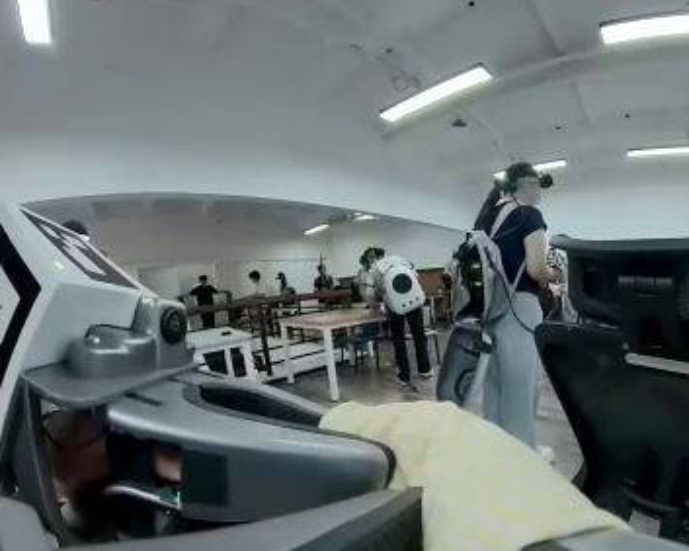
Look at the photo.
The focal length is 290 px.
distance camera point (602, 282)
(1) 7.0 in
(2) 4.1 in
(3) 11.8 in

(3)

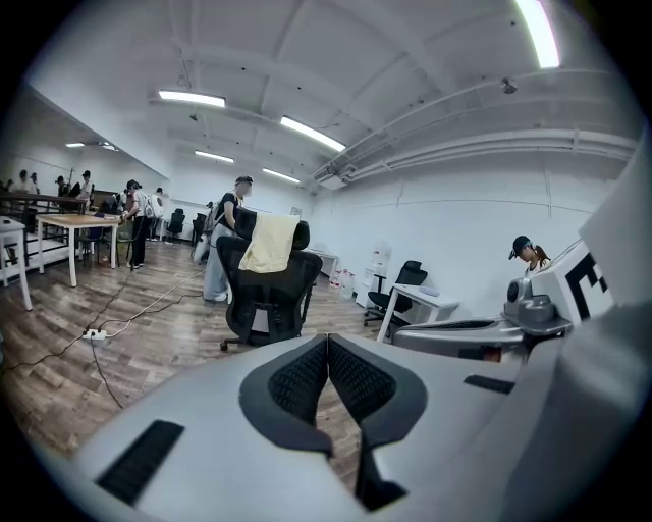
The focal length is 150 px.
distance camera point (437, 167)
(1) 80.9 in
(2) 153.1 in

(1)

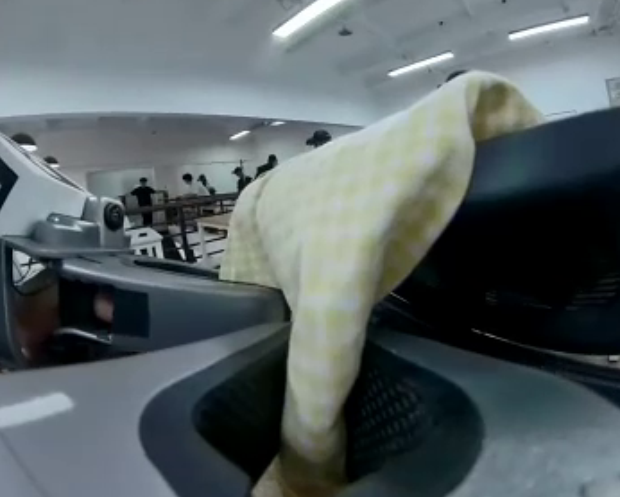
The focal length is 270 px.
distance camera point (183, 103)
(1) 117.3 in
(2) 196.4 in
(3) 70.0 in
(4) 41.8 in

(1)

